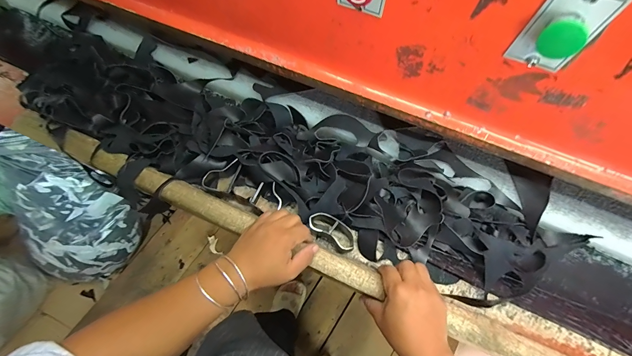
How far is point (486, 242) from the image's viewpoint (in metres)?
0.449

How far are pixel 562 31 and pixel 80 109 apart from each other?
65.1cm

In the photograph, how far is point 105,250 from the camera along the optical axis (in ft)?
3.804

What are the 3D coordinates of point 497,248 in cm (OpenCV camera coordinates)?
(27.7, 10.7, 44.2)

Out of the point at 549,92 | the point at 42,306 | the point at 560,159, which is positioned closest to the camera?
the point at 549,92

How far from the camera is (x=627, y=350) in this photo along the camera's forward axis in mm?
405

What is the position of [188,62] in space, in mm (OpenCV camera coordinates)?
(-253, -229, 575)

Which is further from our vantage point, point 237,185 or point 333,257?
point 237,185

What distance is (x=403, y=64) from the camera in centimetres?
41.3

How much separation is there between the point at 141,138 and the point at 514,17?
542 mm

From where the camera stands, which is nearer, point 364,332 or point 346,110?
point 346,110

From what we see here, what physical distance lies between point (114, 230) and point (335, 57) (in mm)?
1158

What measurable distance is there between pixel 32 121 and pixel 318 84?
475mm

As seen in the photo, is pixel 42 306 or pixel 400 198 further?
pixel 42 306

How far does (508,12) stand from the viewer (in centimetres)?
30.0

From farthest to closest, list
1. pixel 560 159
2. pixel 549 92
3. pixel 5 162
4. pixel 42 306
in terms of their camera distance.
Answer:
pixel 42 306
pixel 5 162
pixel 560 159
pixel 549 92

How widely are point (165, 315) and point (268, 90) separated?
393 millimetres

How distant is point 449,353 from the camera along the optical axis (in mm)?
335

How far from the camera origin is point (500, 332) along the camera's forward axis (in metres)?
0.388

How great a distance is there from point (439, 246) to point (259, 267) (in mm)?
280

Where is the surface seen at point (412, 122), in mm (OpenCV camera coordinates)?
(157, -90, 470)

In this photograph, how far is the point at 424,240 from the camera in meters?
0.462

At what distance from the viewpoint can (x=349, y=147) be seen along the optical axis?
0.511 meters
